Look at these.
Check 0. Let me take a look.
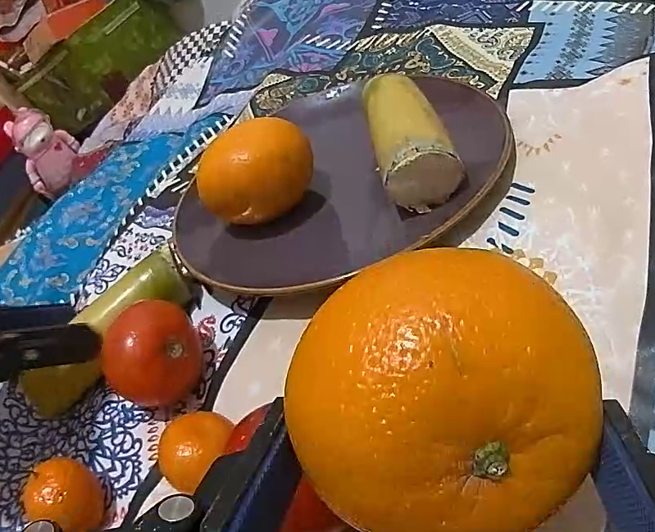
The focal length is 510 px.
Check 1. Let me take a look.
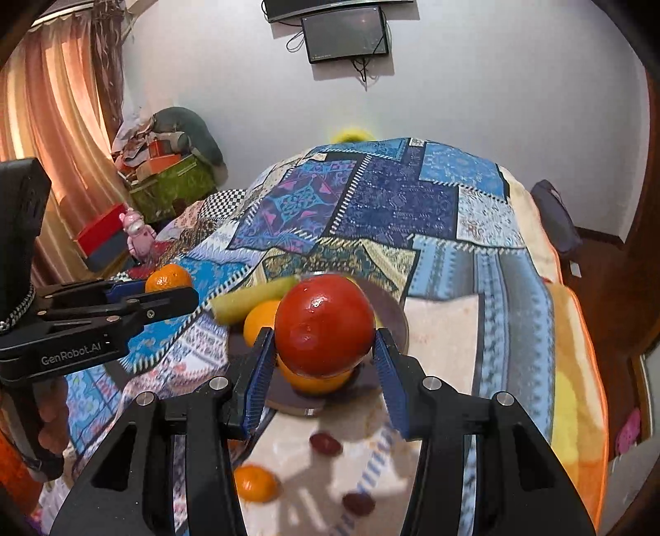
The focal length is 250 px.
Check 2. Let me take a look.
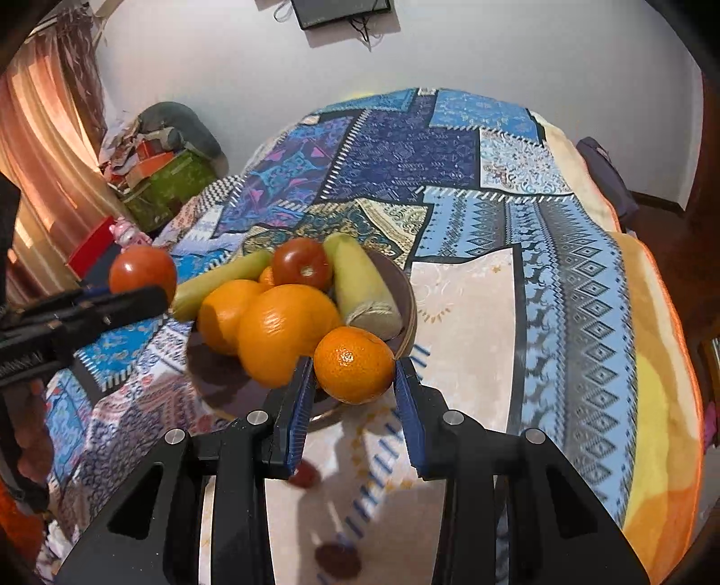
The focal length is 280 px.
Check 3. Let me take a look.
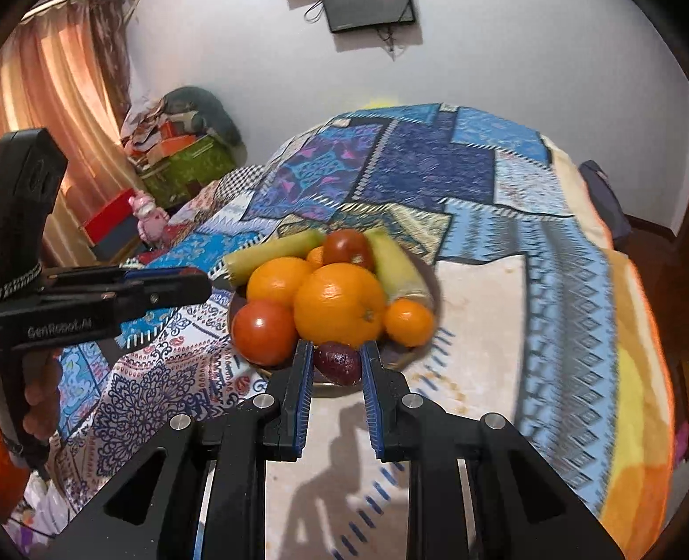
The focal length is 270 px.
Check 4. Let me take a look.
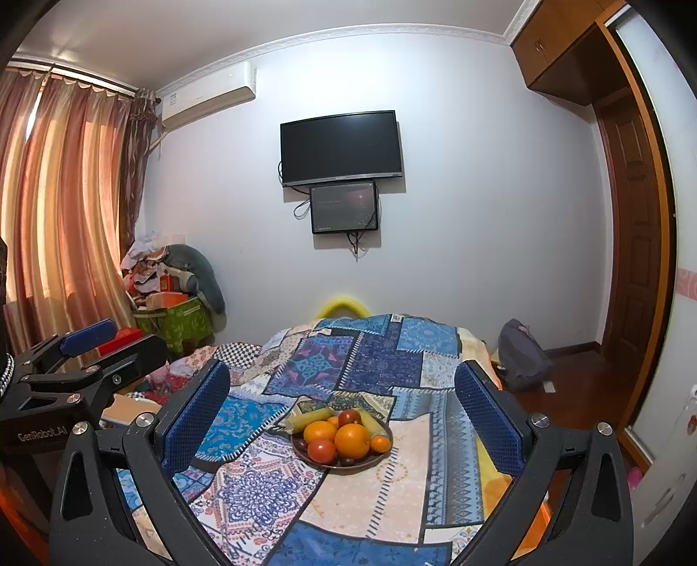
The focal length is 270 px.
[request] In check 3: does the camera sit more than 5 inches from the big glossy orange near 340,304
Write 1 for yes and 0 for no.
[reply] 1
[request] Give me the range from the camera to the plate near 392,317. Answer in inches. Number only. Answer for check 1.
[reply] 10.6
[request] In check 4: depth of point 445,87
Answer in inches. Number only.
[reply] 52.1
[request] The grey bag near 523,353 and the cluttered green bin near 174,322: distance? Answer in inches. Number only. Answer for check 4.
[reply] 85.4
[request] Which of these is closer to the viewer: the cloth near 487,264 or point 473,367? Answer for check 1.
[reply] point 473,367
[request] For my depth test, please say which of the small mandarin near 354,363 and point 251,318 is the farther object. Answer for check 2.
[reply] point 251,318
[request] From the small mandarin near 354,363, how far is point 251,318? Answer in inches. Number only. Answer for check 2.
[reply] 3.0
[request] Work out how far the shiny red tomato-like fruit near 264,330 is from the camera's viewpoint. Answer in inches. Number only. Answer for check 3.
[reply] 6.9
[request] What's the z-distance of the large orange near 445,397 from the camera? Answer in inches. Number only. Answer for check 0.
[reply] 3.4
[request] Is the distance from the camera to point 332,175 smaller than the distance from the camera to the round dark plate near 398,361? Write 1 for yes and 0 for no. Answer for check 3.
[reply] 0
